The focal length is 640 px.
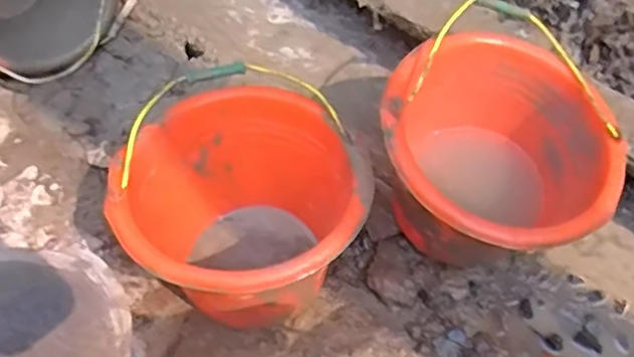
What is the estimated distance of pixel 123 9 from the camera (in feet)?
3.576

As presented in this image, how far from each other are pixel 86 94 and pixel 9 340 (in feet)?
2.542

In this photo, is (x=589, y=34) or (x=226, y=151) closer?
(x=226, y=151)

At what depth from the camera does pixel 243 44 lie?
1.089 meters

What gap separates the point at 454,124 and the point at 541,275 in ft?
0.758

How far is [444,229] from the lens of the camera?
75.5 cm

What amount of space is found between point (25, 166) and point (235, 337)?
440 mm

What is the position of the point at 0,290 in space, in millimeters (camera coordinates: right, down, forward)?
(-167, 59, 345)

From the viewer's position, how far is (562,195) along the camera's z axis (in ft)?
2.621

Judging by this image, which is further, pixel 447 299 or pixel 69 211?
pixel 69 211

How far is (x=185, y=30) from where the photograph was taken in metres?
1.097

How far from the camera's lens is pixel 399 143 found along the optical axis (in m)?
0.700

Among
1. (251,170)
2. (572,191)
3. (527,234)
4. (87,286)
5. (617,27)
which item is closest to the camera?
(87,286)

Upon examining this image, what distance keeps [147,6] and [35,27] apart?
7.99 inches

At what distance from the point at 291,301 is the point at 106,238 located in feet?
1.069

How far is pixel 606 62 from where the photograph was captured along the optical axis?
998 millimetres

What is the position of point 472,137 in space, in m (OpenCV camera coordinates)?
(0.213, -0.056, 0.867)

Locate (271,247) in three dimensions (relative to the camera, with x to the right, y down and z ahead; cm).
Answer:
(-6.1, 9.4, 86.4)

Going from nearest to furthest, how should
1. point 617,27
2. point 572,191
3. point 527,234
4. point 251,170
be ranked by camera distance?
1. point 527,234
2. point 572,191
3. point 251,170
4. point 617,27

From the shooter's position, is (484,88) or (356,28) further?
(356,28)

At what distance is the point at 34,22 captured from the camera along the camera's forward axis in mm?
1150

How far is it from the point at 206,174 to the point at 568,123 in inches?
18.48

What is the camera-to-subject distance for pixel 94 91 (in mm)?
1053
